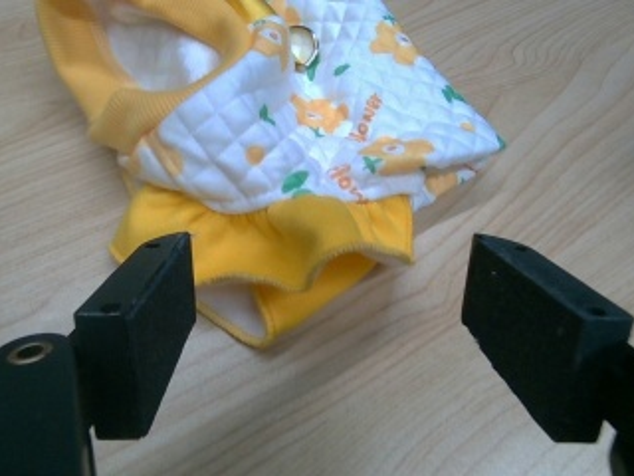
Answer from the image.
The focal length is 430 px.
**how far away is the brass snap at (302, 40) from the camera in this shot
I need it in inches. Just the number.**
8.5

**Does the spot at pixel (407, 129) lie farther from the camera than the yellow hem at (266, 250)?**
yes

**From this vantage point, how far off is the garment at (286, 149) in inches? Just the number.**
6.0

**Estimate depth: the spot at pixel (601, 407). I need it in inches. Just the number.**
2.7

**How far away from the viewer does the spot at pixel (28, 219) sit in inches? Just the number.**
6.3

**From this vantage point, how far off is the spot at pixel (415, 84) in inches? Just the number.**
7.9

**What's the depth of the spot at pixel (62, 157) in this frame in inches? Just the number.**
6.9

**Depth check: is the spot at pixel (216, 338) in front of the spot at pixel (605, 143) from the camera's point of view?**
yes

